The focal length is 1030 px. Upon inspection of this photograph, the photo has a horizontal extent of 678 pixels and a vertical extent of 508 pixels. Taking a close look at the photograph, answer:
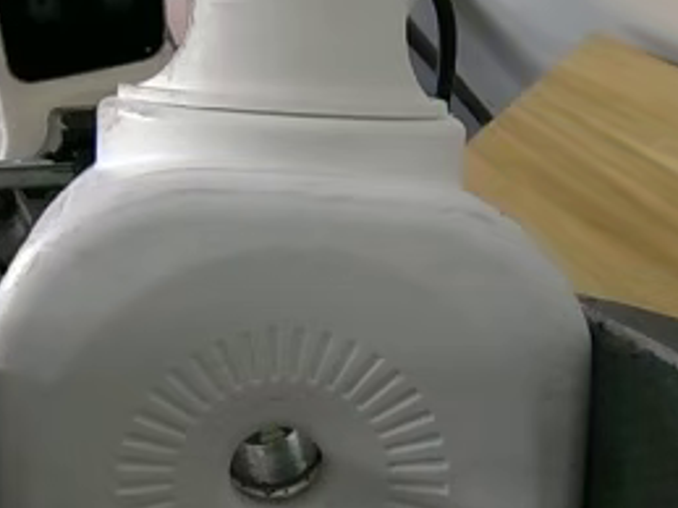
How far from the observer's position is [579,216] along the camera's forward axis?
0.577 m

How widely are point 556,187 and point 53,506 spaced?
0.550 metres

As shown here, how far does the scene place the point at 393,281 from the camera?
90 millimetres

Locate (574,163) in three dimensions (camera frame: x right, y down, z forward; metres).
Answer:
(0.135, -0.052, 0.622)

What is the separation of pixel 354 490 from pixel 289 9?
4.5cm

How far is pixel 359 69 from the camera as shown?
99 mm

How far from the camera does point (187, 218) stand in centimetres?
8.7

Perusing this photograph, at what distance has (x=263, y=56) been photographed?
9.7cm

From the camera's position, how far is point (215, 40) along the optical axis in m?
0.098

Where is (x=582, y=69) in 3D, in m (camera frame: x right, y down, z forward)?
(0.158, -0.121, 0.703)

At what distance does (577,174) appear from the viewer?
0.610 metres

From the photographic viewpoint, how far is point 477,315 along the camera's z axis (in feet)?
0.301

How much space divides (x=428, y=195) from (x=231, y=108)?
0.79 inches

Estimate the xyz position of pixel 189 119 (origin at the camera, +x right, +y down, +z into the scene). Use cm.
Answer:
(-1.4, -1.3, 9.6)

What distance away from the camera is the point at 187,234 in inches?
3.42
